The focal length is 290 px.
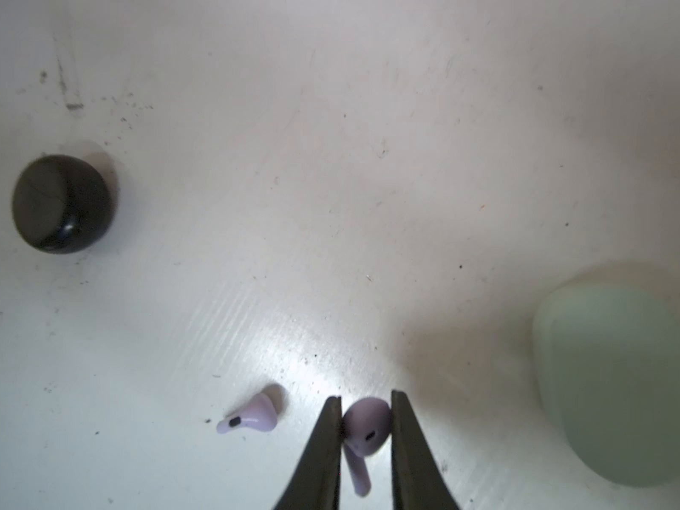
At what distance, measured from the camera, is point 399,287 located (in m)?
0.126

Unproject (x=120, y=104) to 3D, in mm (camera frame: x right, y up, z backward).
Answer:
(-123, 80, -171)

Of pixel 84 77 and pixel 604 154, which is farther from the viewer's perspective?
pixel 84 77

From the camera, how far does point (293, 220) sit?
0.140m

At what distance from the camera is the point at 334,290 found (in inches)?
5.29

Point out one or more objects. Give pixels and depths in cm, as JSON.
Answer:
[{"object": "shut black case", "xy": [63, 203], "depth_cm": 15.4}, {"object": "pale mint case", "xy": [617, 383], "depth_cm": 8.4}, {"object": "lavender earbud", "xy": [366, 424], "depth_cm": 8.9}]

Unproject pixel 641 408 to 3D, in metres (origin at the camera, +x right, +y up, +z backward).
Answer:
(0.094, -0.045, -0.082)

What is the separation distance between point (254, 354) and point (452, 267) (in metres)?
0.102

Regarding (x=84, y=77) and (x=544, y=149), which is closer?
(x=544, y=149)

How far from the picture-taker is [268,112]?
145mm

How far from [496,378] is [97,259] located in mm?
212

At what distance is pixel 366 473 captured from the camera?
104 mm

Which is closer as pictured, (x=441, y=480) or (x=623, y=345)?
(x=441, y=480)

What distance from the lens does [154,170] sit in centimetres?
16.3

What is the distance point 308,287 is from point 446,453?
9.0 centimetres

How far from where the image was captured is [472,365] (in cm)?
11.8

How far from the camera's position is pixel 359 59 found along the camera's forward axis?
133mm

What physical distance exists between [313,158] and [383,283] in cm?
6.5
